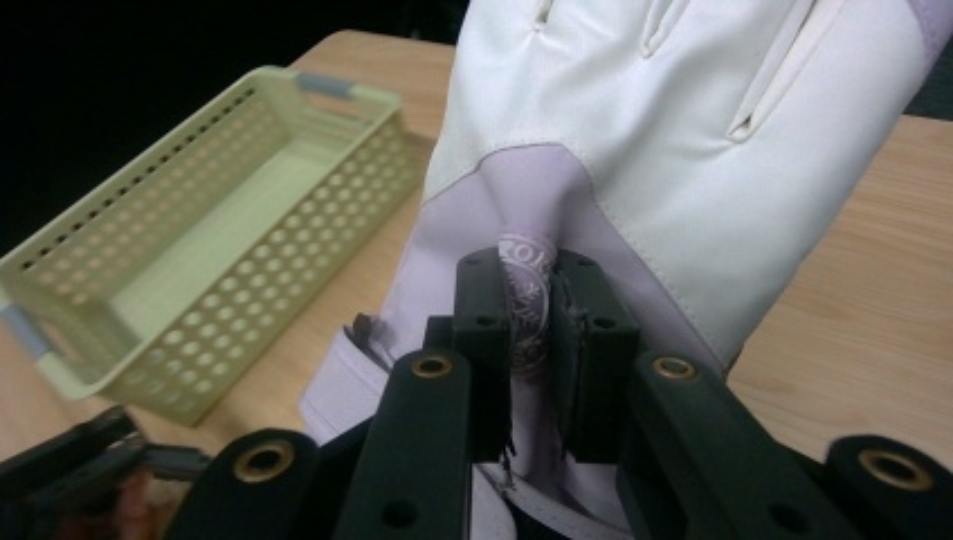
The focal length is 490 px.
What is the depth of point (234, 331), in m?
0.33
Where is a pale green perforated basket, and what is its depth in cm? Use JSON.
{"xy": [68, 280], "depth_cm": 41.4}
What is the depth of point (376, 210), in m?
0.41
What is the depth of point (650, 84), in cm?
10.2
